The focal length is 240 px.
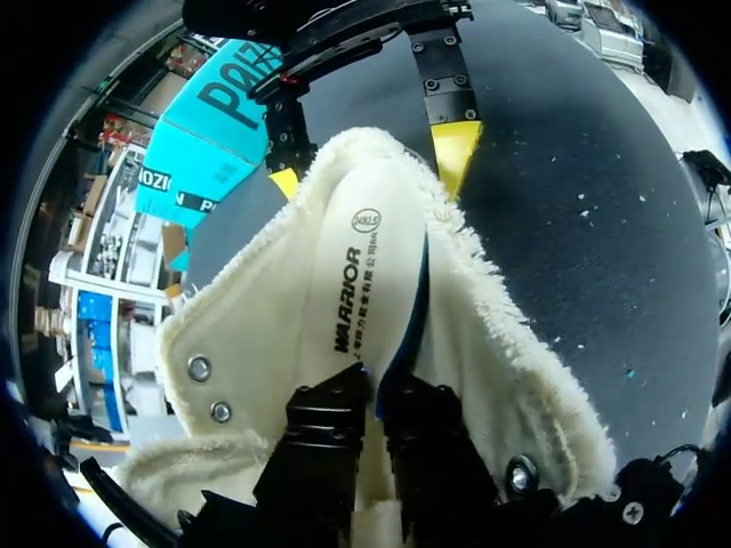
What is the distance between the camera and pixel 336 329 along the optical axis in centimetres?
10.8

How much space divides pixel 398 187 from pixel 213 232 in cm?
33.9

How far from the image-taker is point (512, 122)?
10.3 centimetres

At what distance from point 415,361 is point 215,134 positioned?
29.9 cm

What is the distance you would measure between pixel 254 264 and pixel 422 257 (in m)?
0.070

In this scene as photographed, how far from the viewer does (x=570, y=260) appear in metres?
0.082

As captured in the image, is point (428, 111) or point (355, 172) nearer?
point (428, 111)

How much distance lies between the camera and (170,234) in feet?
3.864

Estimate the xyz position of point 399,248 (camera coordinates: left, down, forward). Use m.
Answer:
(-0.012, -0.014, 0.106)

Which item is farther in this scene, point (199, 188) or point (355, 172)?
point (199, 188)

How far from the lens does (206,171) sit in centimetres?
24.3

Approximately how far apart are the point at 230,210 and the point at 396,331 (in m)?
0.310

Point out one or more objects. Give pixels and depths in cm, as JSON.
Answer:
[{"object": "insole", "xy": [360, 268], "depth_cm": 10.9}]

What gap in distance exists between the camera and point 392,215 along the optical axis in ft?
0.358

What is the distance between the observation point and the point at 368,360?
0.104 meters

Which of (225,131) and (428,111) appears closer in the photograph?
(428,111)

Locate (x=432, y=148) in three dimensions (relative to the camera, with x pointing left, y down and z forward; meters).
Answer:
(-0.038, -0.082, 0.132)

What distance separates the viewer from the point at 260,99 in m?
0.104
